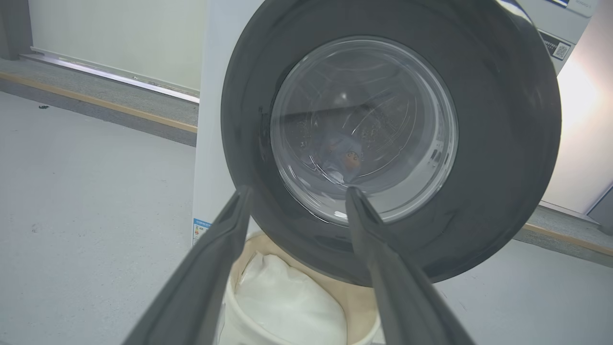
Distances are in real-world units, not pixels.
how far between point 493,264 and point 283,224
1.079 meters
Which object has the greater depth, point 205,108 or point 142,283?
point 142,283
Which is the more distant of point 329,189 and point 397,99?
point 329,189
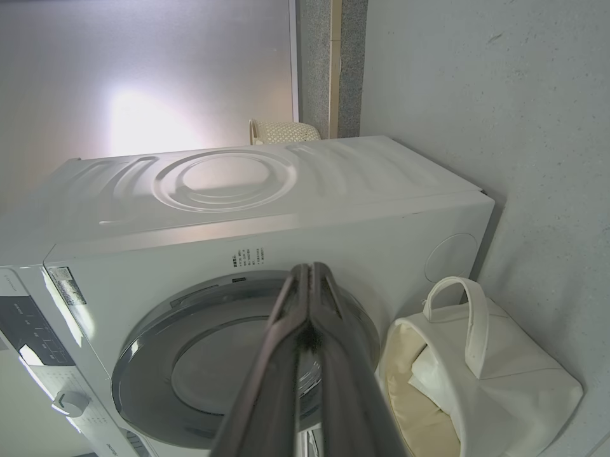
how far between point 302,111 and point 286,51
0.244 meters
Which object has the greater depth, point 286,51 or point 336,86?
point 286,51
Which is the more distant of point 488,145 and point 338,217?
point 488,145
